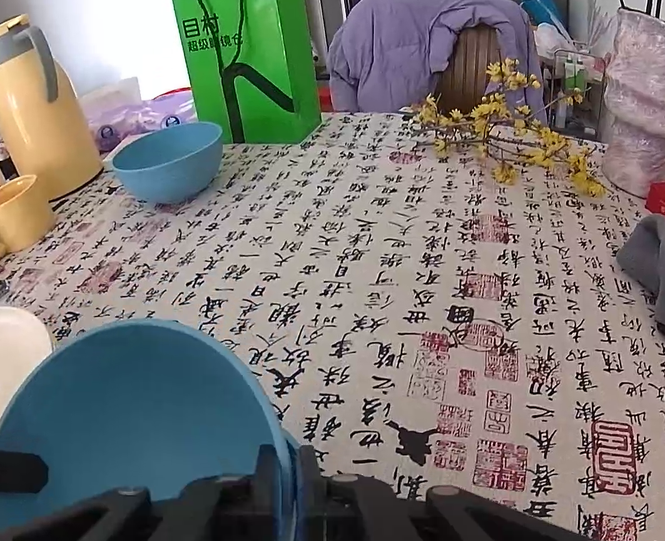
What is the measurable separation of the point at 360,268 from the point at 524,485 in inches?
9.54

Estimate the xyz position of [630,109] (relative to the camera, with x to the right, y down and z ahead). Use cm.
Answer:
(36.9, -21.4, 46.6)

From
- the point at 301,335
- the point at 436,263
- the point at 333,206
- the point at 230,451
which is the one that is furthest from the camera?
the point at 333,206

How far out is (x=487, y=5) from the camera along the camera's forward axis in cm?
102.2

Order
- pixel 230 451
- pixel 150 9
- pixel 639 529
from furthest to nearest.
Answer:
pixel 150 9 > pixel 639 529 > pixel 230 451

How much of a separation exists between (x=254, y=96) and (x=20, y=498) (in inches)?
24.55

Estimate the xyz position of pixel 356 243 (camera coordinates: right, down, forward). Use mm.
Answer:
(24, -27, 461)

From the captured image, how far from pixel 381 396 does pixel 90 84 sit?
3692mm

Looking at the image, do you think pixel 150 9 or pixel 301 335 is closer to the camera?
pixel 301 335

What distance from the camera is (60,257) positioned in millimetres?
508

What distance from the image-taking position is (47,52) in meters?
0.520

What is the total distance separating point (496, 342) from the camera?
345 millimetres

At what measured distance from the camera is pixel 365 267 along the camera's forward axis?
428mm

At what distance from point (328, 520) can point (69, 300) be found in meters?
0.449

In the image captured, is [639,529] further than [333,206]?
No

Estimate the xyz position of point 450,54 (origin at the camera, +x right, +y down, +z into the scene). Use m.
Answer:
(0.318, -0.576, 1.112)

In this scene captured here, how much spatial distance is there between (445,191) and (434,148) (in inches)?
4.89

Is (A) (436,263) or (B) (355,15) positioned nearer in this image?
(A) (436,263)

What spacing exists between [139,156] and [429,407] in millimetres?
506

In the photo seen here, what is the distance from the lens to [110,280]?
0.455m

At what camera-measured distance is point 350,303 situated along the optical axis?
39.1 cm

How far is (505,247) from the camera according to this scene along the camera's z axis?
17.19 inches

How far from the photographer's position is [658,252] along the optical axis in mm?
369
